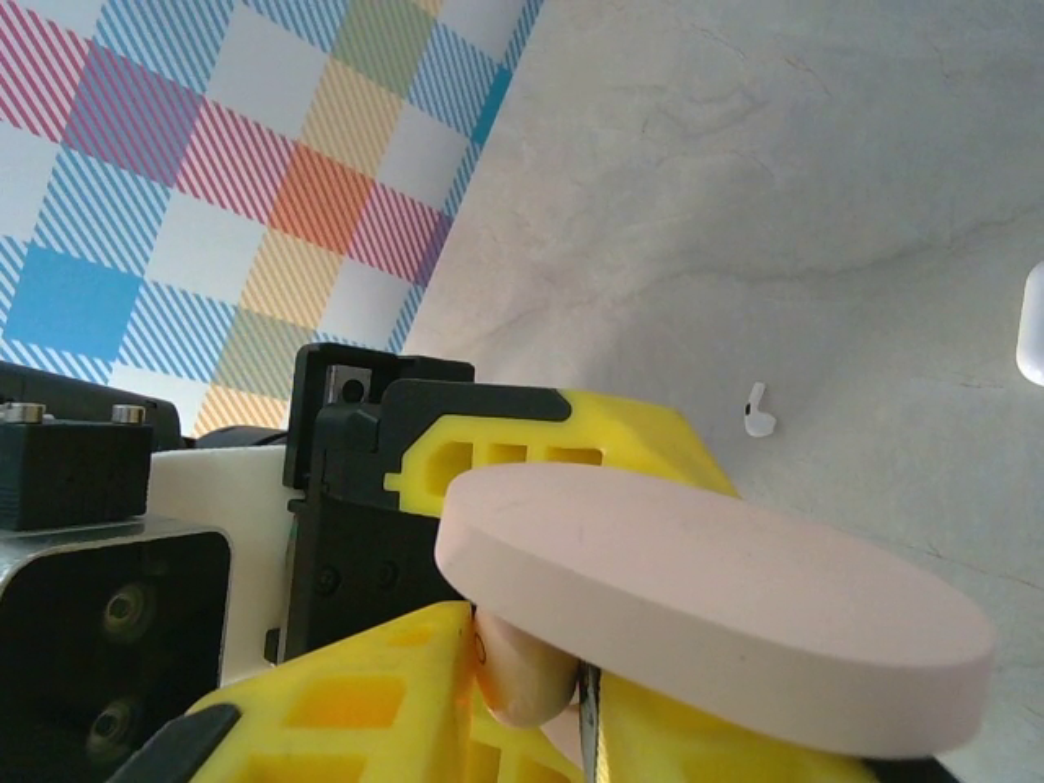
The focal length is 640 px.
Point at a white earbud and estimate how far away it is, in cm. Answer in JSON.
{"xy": [527, 677], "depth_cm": 8.2}
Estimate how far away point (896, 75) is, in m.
0.357
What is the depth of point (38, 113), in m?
0.514
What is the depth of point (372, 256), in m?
0.711
